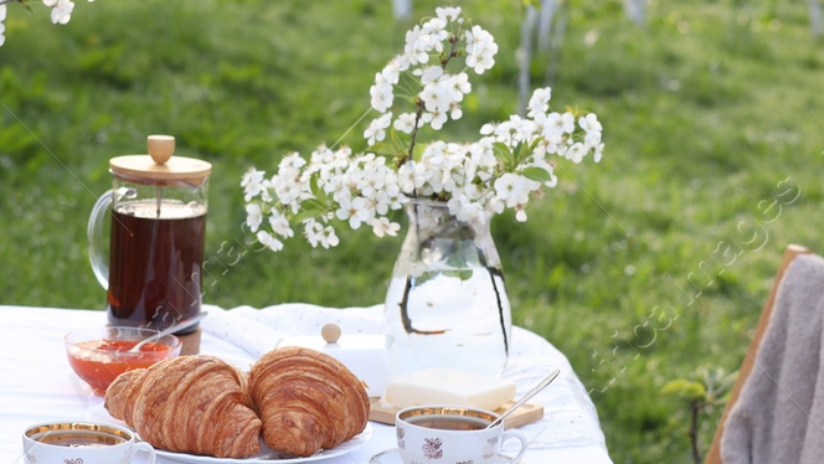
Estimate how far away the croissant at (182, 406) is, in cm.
203.5
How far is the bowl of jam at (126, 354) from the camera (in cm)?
227.5
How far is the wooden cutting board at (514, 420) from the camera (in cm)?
218.6
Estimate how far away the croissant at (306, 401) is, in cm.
202.0
